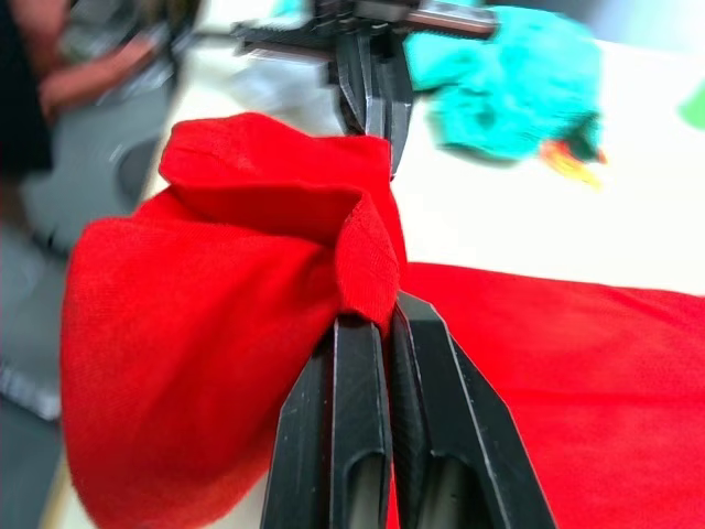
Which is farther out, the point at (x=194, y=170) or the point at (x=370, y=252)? The point at (x=194, y=170)
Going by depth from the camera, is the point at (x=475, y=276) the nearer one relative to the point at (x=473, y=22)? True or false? False
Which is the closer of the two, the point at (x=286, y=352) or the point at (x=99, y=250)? The point at (x=286, y=352)
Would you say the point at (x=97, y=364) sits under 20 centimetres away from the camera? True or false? True
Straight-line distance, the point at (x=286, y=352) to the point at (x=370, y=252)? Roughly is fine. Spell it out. Three centimetres
